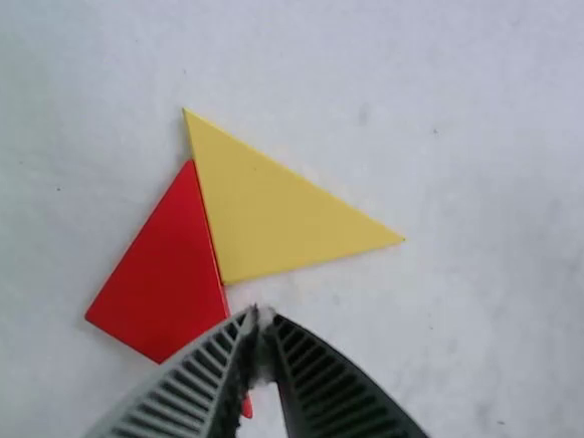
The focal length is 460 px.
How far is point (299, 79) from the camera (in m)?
0.163
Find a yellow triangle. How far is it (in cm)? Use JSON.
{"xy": [269, 215], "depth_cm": 15.6}
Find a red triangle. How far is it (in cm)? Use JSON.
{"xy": [159, 276], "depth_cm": 15.9}
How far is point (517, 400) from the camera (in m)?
0.158
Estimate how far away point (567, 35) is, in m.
0.163
